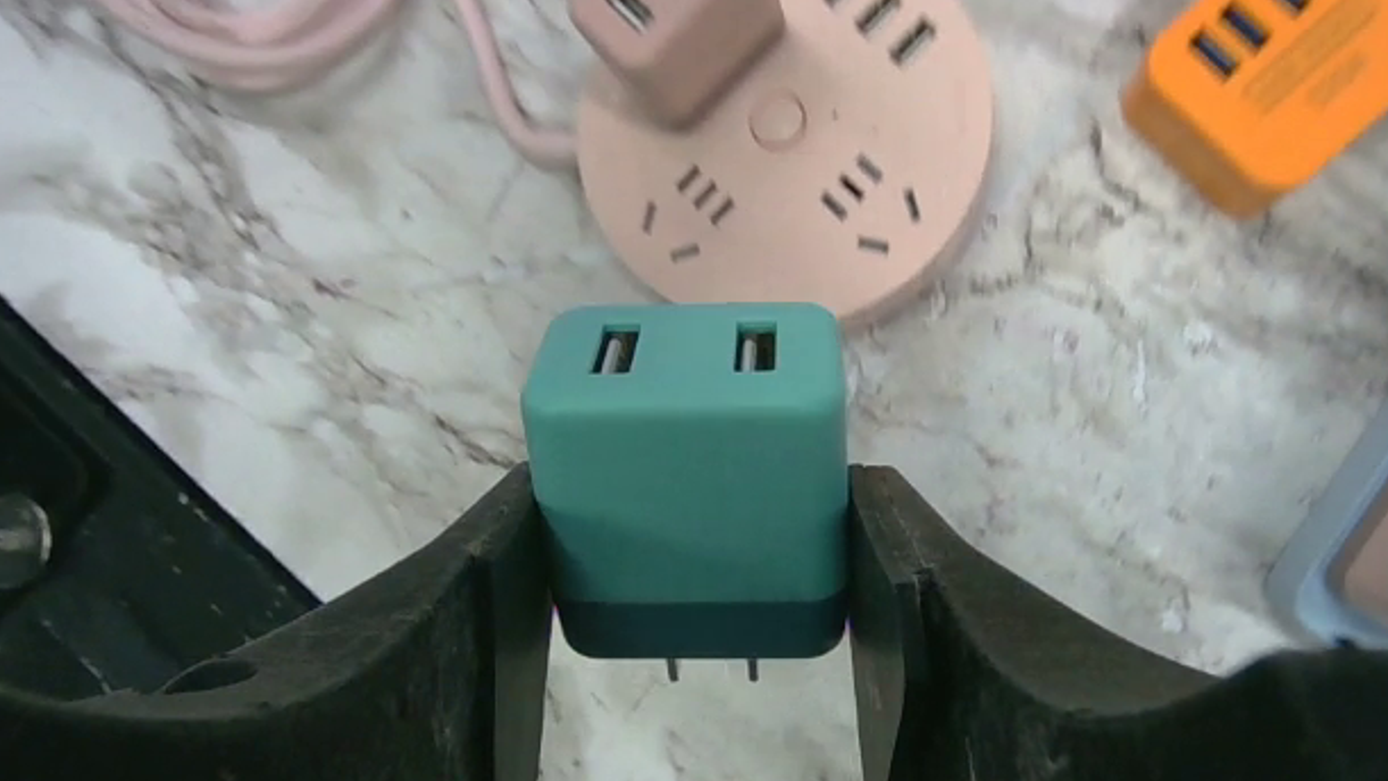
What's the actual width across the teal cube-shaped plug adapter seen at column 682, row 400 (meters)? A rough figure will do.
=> About 0.04 meters
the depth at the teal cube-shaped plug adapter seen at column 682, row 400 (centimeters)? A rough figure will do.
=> About 12 centimeters
